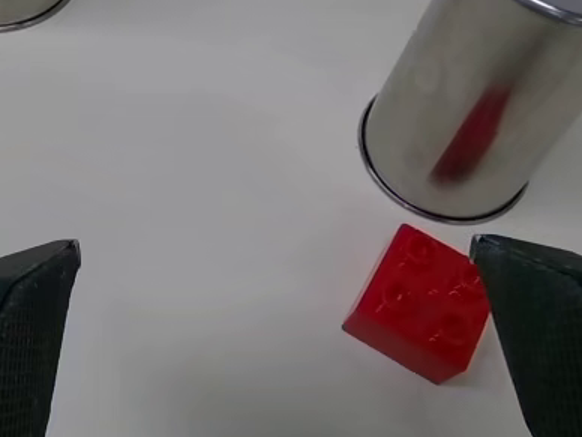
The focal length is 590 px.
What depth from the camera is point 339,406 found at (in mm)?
167

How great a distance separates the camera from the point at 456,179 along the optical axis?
19.8cm

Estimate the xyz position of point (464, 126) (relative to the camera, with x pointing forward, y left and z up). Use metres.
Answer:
(0.181, -0.050, 0.027)

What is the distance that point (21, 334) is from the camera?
71 mm

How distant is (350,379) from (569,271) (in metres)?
0.10

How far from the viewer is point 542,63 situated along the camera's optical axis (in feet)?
0.52

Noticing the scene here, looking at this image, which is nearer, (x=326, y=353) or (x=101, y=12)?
(x=326, y=353)

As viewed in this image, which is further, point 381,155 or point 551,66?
point 381,155

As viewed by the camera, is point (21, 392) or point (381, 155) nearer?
point (21, 392)

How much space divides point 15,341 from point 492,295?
74 mm

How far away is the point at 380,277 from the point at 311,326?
25 mm

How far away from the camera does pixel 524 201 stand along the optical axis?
0.22 meters

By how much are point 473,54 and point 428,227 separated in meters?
0.06

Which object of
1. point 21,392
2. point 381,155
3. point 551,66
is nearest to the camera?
point 21,392

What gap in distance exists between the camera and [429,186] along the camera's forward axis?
7.99 inches

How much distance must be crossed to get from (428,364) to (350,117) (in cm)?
9.6

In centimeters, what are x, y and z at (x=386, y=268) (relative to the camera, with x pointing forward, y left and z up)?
(17.4, -2.7, -1.4)

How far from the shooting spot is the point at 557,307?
0.273 feet

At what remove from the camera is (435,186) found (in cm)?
20.2

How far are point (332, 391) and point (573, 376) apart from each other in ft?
0.32

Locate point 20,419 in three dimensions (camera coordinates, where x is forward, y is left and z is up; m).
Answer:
(0.070, 0.034, -0.025)

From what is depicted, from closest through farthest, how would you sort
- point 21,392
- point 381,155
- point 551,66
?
point 21,392 → point 551,66 → point 381,155

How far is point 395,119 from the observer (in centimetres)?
19.9
